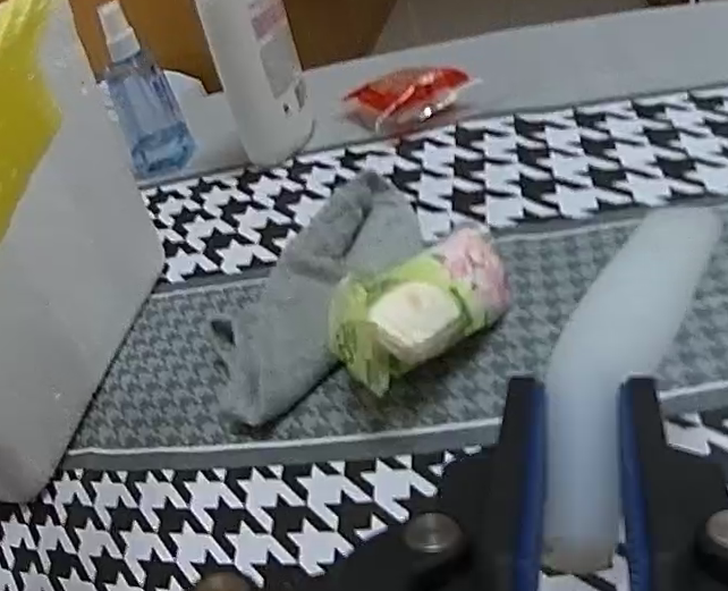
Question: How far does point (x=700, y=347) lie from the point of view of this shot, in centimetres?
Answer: It's about 22.9cm away.

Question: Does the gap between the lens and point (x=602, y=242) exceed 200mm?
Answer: Yes.

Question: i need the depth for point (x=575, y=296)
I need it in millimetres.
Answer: Roughly 271mm from the viewpoint.

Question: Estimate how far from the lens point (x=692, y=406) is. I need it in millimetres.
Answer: 211mm from the camera.

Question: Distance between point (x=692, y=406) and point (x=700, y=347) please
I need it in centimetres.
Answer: Estimated: 2.9cm.

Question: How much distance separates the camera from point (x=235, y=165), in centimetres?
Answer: It's 47.0cm away.

